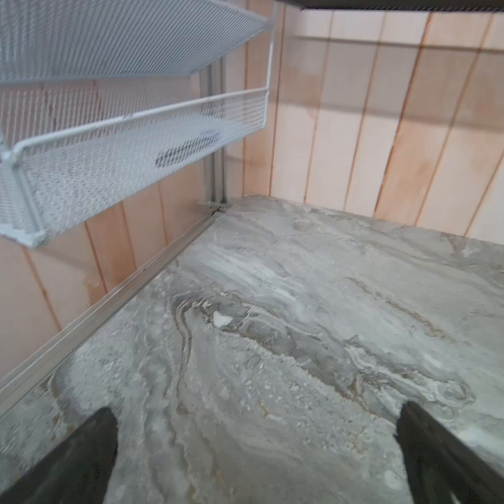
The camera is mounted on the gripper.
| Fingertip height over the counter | 116 mm. |
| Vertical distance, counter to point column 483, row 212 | 39 mm. |
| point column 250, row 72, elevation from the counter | 186 mm. |
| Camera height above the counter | 211 mm. |
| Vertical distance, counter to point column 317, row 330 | 0 mm. |
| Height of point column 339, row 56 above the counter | 210 mm. |
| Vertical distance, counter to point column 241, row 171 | 36 mm. |
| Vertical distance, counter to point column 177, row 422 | 0 mm. |
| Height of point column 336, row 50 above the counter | 217 mm. |
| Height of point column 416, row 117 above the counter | 148 mm. |
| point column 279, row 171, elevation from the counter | 47 mm. |
